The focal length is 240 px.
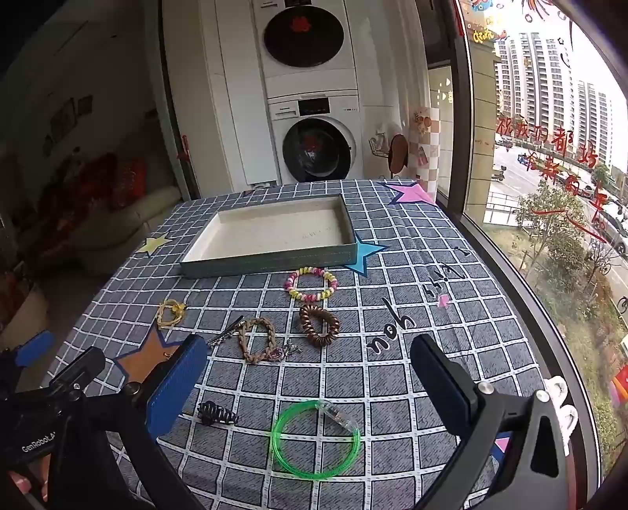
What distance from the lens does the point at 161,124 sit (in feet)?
3.67

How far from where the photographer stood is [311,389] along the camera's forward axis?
0.22 meters

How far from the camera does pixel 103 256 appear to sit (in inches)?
47.66

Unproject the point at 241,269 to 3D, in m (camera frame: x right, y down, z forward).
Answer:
(-0.104, 0.003, 0.370)

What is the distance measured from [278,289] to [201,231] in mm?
243

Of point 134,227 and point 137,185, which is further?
point 137,185

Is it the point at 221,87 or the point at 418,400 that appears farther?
the point at 221,87

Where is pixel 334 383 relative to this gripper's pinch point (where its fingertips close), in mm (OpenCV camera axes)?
(26, 77, 89)

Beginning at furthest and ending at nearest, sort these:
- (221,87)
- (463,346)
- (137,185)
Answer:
(137,185) > (221,87) > (463,346)

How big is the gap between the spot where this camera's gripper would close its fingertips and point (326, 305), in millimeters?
176

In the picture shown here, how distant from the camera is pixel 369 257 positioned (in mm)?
372

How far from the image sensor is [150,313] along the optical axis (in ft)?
1.07

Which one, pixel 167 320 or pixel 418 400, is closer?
pixel 418 400

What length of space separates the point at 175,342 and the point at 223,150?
1.29 metres

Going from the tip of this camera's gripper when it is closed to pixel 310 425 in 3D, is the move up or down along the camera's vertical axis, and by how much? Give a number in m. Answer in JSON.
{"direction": "down", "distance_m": 0.108}

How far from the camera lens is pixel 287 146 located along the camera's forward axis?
145.6cm

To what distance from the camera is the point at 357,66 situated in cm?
111.8

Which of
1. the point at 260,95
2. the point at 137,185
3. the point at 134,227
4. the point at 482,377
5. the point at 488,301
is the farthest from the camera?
the point at 137,185

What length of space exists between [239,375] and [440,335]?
22.9cm

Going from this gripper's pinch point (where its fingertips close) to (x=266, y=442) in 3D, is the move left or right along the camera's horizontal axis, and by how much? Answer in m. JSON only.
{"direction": "left", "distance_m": 0.039}

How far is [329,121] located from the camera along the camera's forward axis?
1362 millimetres

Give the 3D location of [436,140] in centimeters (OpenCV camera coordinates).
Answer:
(64.8, -64.1, 96.5)

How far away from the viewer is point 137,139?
5.022 ft

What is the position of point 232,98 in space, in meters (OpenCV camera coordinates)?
(-0.510, -1.152, 1.284)

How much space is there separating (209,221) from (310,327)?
1.184ft

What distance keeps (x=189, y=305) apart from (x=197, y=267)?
6.9cm

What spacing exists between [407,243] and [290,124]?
138.7 centimetres
